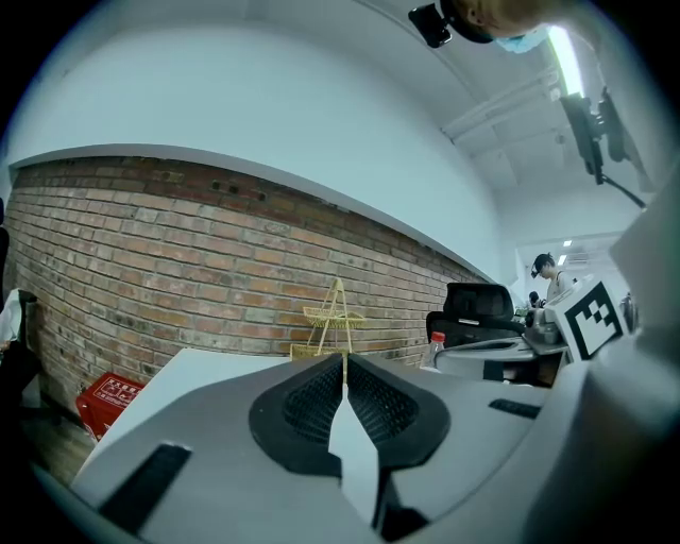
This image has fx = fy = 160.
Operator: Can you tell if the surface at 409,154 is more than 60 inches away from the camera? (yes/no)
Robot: No
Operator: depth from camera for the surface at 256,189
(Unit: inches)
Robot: 22.2 inches
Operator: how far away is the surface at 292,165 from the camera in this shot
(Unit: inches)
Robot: 19.7 inches
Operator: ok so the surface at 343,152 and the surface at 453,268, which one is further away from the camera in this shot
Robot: The surface at 453,268
